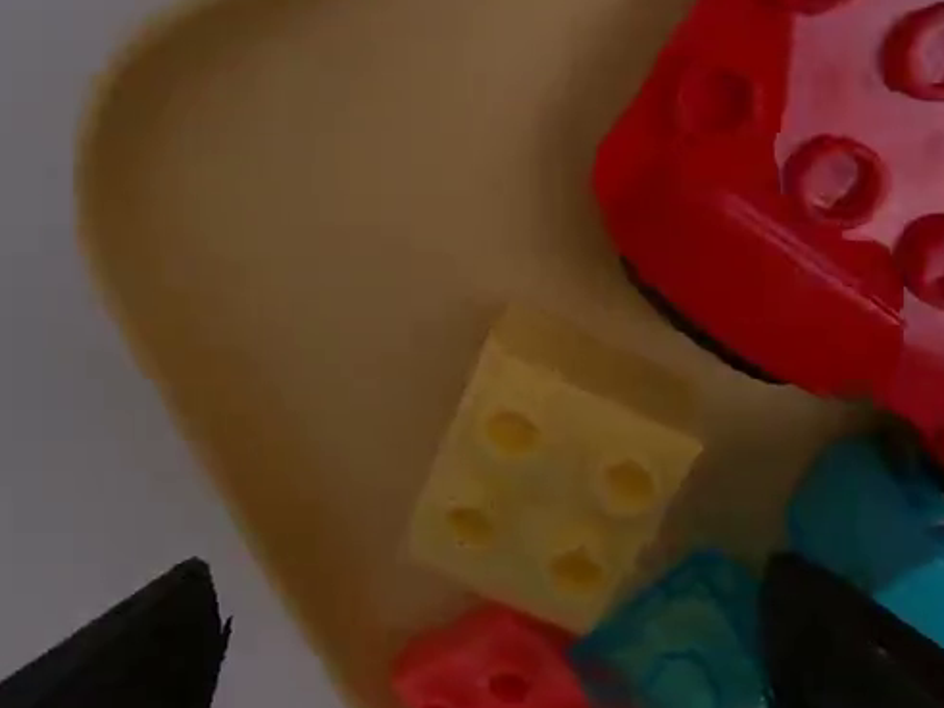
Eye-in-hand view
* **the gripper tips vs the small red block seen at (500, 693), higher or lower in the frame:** higher
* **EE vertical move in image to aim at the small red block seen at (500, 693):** down
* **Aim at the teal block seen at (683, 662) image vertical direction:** down
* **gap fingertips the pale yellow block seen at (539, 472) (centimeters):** 2
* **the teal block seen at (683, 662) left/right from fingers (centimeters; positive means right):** 3
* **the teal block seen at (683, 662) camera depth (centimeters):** 12
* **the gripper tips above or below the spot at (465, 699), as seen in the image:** above
